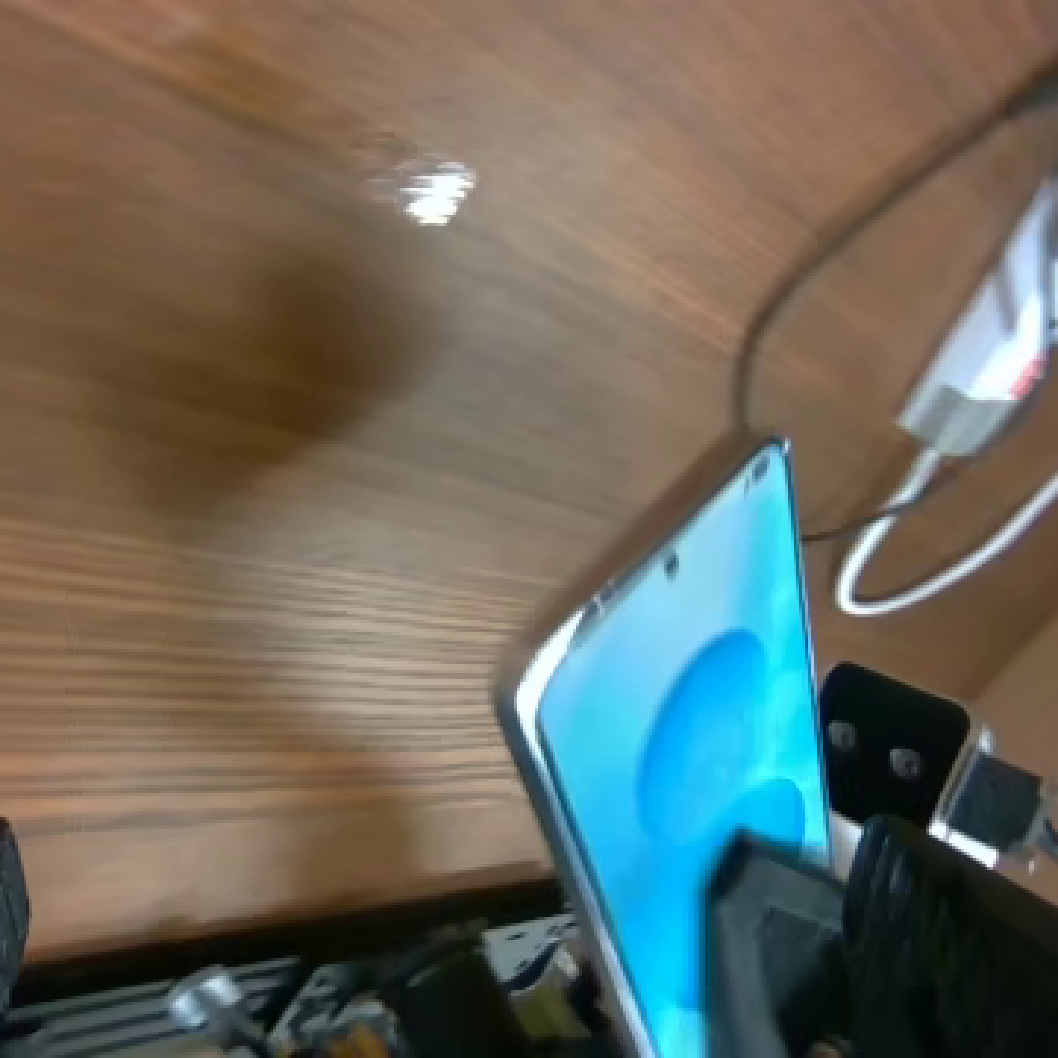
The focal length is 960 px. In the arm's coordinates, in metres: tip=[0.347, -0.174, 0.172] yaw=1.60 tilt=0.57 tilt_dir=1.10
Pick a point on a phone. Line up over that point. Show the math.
Phone: pixel (659, 706)
Spot straight below the gripper: (49, 207)
Offset right in the image ~ 0.054 m
Offset up in the image ~ -0.034 m
Image right, in the arm's axes = (cos(yaw), sin(yaw)) = (cos(1.60), sin(1.60)) = (-0.029, 1.000)
Image up, in the arm's axes = (-sin(yaw), cos(yaw)) = (-1.000, -0.029)
Move = offset right * image right + offset up * image up = 0.054 * (-0.029, 1.000) + (-0.034) * (-1.000, -0.029) = (0.032, 0.055) m
New position = tip + move = (0.347, -0.174) + (0.032, 0.055) = (0.379, -0.119) m
Length of the move = sqrt(0.032**2 + 0.055**2) = 0.064 m
Lined up already (within 0.02 m)? 0.064 >= 0.02, so no
